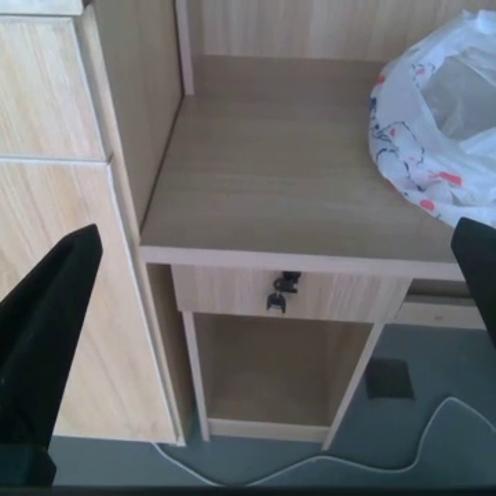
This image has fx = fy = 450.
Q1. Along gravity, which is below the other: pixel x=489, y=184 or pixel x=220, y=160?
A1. Of pixel x=489, y=184 and pixel x=220, y=160, pixel x=220, y=160 is lower.

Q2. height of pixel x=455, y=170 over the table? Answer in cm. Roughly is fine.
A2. Pixel x=455, y=170 is 7 centimetres above the table.

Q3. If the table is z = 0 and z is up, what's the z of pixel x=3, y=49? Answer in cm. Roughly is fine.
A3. Pixel x=3, y=49 is 21 centimetres above the table.

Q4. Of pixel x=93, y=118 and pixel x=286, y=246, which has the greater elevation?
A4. The one that's higher is pixel x=93, y=118.

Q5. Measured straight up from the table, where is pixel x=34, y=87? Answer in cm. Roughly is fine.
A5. Measured up from the table, pixel x=34, y=87 is at 18 centimetres.

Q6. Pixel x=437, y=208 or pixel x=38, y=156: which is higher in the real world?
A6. Of pixel x=437, y=208 and pixel x=38, y=156, pixel x=38, y=156 is higher.

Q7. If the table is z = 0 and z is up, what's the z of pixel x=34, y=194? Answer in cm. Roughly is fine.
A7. Pixel x=34, y=194 is 6 centimetres above the table.

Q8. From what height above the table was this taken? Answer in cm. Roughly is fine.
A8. The lens's height over the table is 38 centimetres.

